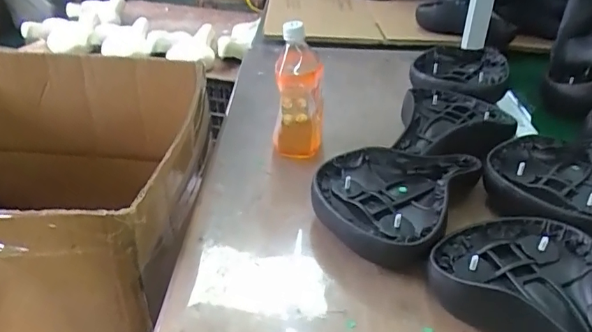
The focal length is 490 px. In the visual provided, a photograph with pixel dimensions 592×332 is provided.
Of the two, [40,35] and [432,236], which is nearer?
[432,236]

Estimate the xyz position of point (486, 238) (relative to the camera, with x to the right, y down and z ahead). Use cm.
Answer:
(21.0, 8.0, 54.0)

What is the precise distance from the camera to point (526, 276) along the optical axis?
1.631 feet

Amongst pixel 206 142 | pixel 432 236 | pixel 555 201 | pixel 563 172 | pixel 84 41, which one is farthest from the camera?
pixel 84 41

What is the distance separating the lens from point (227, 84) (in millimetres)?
1483

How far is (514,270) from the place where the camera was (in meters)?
0.498

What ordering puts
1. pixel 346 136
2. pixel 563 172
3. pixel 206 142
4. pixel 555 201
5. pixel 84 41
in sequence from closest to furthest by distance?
pixel 555 201 < pixel 563 172 < pixel 206 142 < pixel 346 136 < pixel 84 41

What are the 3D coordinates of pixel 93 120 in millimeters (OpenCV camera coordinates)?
(-402, -91, 972)

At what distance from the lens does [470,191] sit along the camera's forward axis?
0.651 meters

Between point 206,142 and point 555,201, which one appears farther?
point 206,142

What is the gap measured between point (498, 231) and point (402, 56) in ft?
1.865

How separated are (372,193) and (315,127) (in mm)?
163

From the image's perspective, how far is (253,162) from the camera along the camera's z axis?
734 mm

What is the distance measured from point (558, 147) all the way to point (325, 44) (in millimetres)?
498

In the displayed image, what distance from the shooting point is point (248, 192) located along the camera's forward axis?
0.686 meters

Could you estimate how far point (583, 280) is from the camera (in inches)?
19.08

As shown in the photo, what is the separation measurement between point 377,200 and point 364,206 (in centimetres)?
1.9

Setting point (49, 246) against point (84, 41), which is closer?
point (49, 246)

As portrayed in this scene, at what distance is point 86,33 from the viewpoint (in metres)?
1.690

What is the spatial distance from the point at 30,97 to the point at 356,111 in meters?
0.695

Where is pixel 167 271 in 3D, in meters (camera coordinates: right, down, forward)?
(-0.212, 0.175, 0.806)

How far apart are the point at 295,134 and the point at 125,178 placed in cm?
45.8

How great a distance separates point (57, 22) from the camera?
5.588 feet
